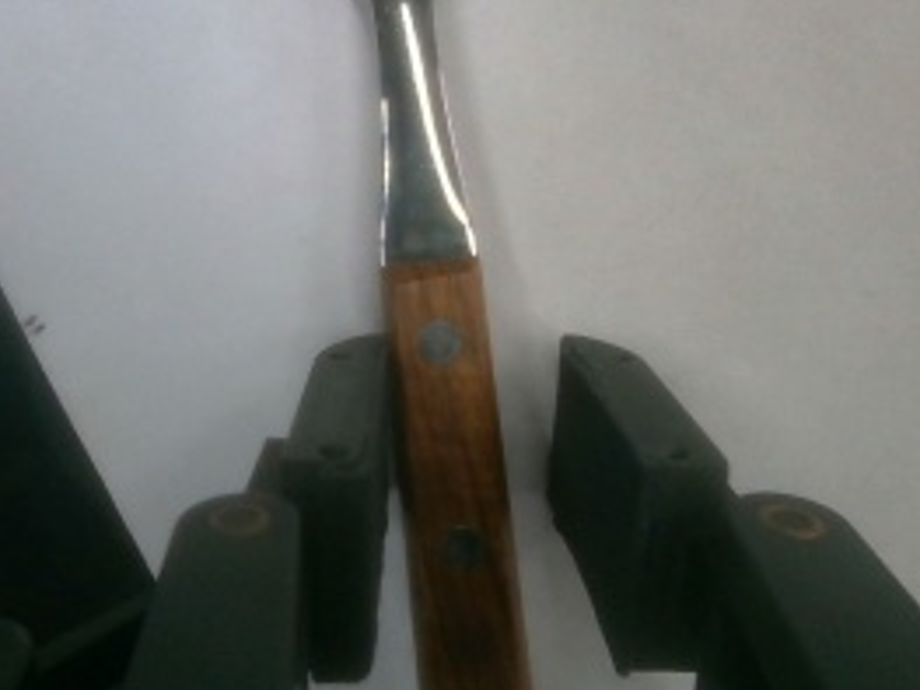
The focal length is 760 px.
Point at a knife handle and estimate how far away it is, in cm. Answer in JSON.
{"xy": [453, 492], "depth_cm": 8.4}
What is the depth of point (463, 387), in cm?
8.6
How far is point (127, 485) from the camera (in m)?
0.11
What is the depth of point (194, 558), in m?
0.06
